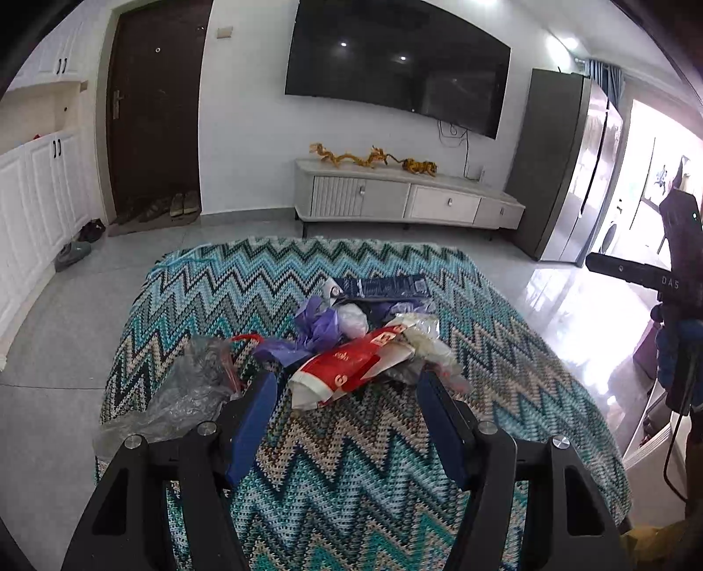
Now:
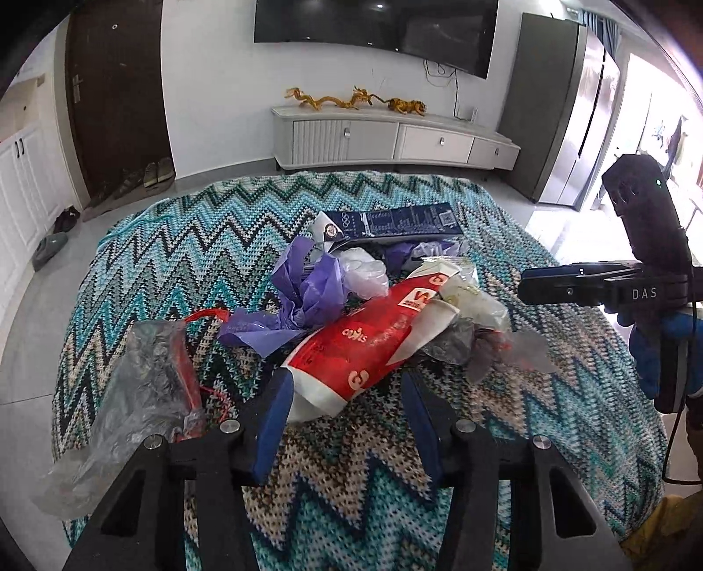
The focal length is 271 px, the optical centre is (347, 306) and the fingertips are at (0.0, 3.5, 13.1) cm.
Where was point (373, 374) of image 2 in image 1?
[351, 381]
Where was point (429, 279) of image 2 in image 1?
[393, 327]
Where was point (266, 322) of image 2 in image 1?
[287, 345]
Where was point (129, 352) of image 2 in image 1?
[186, 354]
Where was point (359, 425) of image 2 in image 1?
[340, 416]
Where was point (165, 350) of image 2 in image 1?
[214, 357]
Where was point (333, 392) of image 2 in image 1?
[326, 385]
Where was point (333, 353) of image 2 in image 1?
[327, 364]
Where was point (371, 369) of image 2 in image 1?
[349, 376]
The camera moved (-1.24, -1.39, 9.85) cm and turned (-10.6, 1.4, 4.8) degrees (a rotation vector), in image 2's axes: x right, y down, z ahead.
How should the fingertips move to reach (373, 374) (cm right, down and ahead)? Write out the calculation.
Match in image 1: (351, 381)
Lens distortion: small
Corrected for the turn = (351, 381) rotated by (10.6, -1.4, -4.8) degrees = (348, 329)
Parallax in y = 329 − 374 = -45 px
Pixels from centre = 329 − 306 = 23 px
Depth = (focal length × move down − pixels from centre × move ahead) ÷ parallax = (271 × (-1.39) − 23 × 9.85) ÷ (-45) = (-376.69 − 226.55) ÷ (-45) = -603.24 ÷ (-45) = 13.4 cm
Right of the camera = (x − centre x) × depth ÷ focal length = (373 − 347) × 13.4 ÷ 271 = 1.3 cm
Down from the camera = (y − centre y) × depth ÷ focal length = (374 − 306) × 13.4 ÷ 271 = 3.4 cm
Offset = (right, down, depth) − fingertips = (1.3, 3.4, 13.4) − (0.0, 3.5, 13.1) = (1.3, -0.1, 0.3) cm
Is that point where the fingertips would close? yes
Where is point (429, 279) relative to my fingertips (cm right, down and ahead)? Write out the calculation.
Match in image 1: (393, 327)
Lens distortion: small
Corrected for the turn = (393, 327) rotated by (10.6, -1.4, -4.8) degrees = (386, 273)
Parallax in x = 386 − 429 = -43 px
Pixels from centre = 386 − 347 = 39 px
Depth = (focal length × move right − pixels from centre × move ahead) ÷ parallax = (271 × (-1.24) − 39 × 9.85) ÷ (-43) = (-336.04 − 384.15) ÷ (-43) = -720.19 ÷ (-43) = 16.7 cm
Right of the camera ≈ 5.2 cm
Down from the camera ≈ -1.7 cm
Offset = (right, down, depth) − fingertips = (5.2, -1.7, 16.7) − (0.0, 3.5, 13.1) = (5.2, -5.2, 3.6) cm
Is that point where the fingertips would close? no
